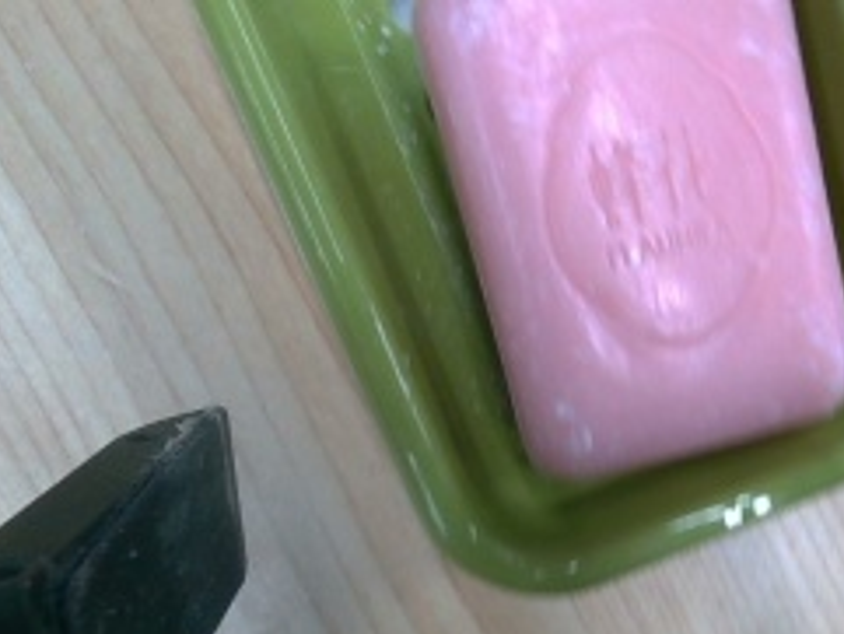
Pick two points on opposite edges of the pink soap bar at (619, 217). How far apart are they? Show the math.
Real size ≈ 4.9 cm
Edge pixels: (475, 245), (819, 180)
Apparent size = √((819 − 475)² + (245 − 180)²) = 350 px
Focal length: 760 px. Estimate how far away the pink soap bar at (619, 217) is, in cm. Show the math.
Depth = focal length × real size ÷ apparent size = 760 × 4.9 ÷ 350 = 10.6 cm
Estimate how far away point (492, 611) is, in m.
0.153
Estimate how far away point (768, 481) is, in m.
0.117
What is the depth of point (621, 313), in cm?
10.5
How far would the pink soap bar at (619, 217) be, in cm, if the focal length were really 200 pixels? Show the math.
Depth = focal length × real size ÷ apparent size = 200 × 4.9 ÷ 350 = 2.8 cm
